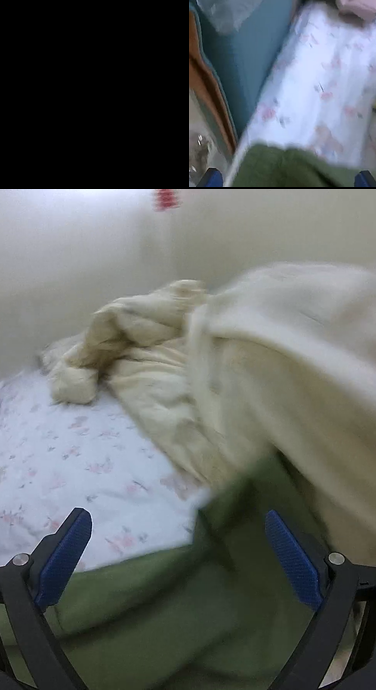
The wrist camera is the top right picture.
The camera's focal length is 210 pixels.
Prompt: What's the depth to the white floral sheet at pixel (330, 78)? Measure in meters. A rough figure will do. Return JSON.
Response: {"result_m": 0.30}

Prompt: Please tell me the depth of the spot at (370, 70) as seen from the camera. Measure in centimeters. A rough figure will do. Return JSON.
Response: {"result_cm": 32}

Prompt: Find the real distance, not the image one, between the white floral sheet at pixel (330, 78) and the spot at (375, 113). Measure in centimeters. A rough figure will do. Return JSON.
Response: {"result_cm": 9}

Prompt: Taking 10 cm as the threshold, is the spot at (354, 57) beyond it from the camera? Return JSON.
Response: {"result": true}

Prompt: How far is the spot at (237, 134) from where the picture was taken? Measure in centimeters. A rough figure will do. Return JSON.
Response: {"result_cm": 23}

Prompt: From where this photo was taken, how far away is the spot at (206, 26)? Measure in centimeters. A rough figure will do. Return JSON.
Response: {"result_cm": 15}

